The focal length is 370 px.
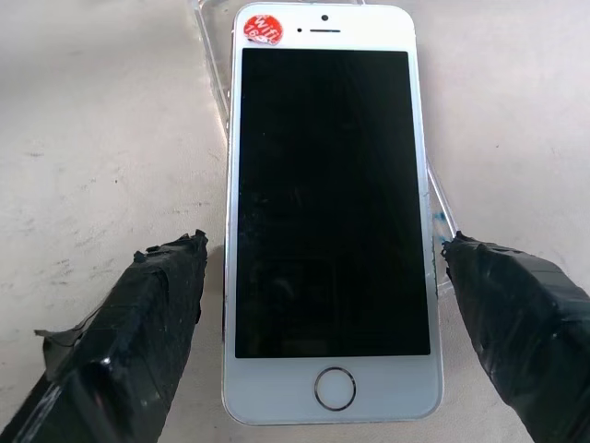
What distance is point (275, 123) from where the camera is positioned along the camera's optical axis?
0.10m

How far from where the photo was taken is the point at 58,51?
116 millimetres

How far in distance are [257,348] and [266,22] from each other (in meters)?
0.09

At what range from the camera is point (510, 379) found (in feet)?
0.23

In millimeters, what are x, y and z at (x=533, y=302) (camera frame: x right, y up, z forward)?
(43, -15, 64)

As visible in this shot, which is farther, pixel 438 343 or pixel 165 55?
pixel 165 55

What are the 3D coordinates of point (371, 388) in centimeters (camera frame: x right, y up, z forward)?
(2.0, -4.1, 8.9)

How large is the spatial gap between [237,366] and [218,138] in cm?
6.7

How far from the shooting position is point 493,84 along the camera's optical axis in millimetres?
117

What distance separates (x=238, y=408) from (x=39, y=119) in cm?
10.4

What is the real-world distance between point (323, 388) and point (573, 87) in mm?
124

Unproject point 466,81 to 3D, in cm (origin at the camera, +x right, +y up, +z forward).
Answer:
(5.7, 4.5, 11.7)

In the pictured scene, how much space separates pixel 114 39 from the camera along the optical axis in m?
0.12

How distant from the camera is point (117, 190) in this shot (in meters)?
0.11

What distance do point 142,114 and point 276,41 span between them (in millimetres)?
47

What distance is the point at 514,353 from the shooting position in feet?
0.23

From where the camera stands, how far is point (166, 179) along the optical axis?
110 millimetres

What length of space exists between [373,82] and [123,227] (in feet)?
0.28

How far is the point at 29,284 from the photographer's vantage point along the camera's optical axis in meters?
0.10
